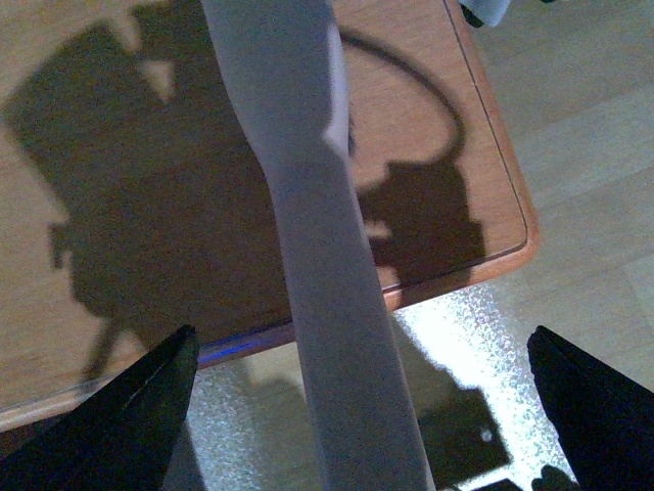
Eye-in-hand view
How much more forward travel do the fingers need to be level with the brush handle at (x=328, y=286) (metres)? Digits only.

0.008

